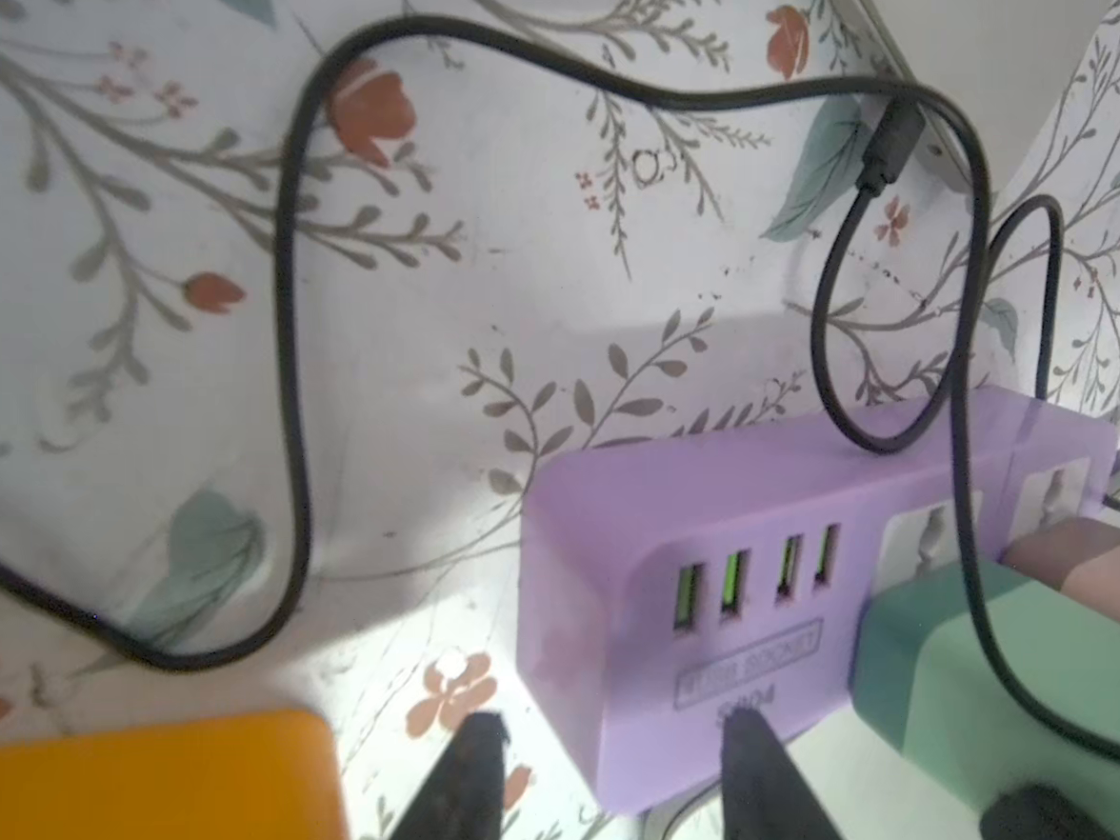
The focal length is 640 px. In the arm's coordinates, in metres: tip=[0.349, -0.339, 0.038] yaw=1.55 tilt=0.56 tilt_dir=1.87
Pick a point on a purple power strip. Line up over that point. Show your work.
Purple power strip: pixel (637, 654)
Spot straight below the gripper: (612, 718)
Error right in the image ≈ 0.004 m
Error up in the image ≈ 0.009 m
Image right, in the arm's axes = (cos(yaw), sin(yaw)) = (cos(1.55), sin(1.55)) = (0.021, 1.000)
Image up, in the arm's axes = (-sin(yaw), cos(yaw)) = (-1.000, 0.021)
Move = error right × image right + error up × image up = 0.004 × (0.021, 1.000) + 0.009 × (-1.000, 0.021) = (-0.009, 0.004) m
New position = tip + move = (0.349, -0.339) + (-0.009, 0.004) = (0.340, -0.335) m
Distance to move = √((-0.009)² + 0.004²) = 0.010 m
Lined up to begin with (within 0.02 m)? 0.010 < 0.02, so yes
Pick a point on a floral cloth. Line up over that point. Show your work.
Floral cloth: pixel (53, 3)
Spot straight below the gripper: (612, 718)
Error right in the image ≈ -0.053 m
Error up in the image ≈ 0.093 m
Image right, in the arm's axes = (cos(yaw), sin(yaw)) = (cos(1.55), sin(1.55)) = (0.021, 1.000)
Image up, in the arm's axes = (-sin(yaw), cos(yaw)) = (-1.000, 0.021)
Move = error right × image right + error up × image up = -0.053 × (0.021, 1.000) + 0.093 × (-1.000, 0.021) = (-0.094, -0.051) m
New position = tip + move = (0.349, -0.339) + (-0.094, -0.051) = (0.255, -0.390) m
Distance to move = √((-0.094)² + (-0.051)²) = 0.107 m
Lined up to begin with (within 0.02 m)? 0.107 ≥ 0.02, so no
